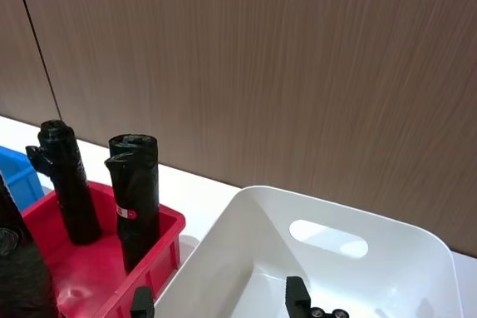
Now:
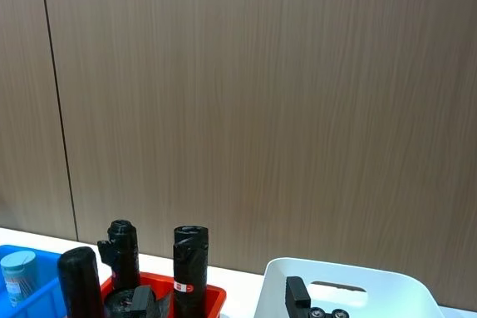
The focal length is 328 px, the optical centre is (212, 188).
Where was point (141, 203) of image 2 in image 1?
[121, 95]
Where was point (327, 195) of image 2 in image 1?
[348, 99]
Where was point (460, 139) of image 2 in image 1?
out of view
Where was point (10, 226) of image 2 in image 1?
[1, 111]
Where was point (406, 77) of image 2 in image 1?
out of view
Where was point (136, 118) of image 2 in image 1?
out of view
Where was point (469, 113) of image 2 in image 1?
out of view
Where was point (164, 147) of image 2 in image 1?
[138, 20]
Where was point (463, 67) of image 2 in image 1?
out of view
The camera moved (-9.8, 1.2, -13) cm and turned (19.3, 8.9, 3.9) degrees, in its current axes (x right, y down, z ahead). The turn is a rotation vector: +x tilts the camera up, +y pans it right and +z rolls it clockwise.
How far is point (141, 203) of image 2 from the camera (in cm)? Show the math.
Match in image 1: (121, 95)
Lens distortion: small
Without the rotation = (121, 95) rotated by (-19.3, -8.9, -3.9) degrees = (65, 214)
Disparity in x = 65 - 141 = -76 px
Pixels from centre = 65 - 212 = -147 px
Depth = (focal length × move right - pixels from centre × move ahead) / disparity = (328 × (-9.8) - (-147) × (-13)) / (-76) = (-3214.4 - 1911) / (-76) = -5125.4 / (-76) = 67.4 cm
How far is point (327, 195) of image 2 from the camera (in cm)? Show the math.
Match in image 1: (348, 99)
Lens distortion: small
Without the rotation = (348, 99) rotated by (-19.3, -8.9, -3.9) degrees = (285, 207)
Disparity in x = 285 - 327 = -42 px
Pixels from centre = 285 - 212 = 73 px
Depth = (focal length × move right - pixels from centre × move ahead) / disparity = (328 × (-9.8) - 73 × (-13)) / (-42) = (-3214.4 - (-949)) / (-42) = -2265.4 / (-42) = 53.9 cm
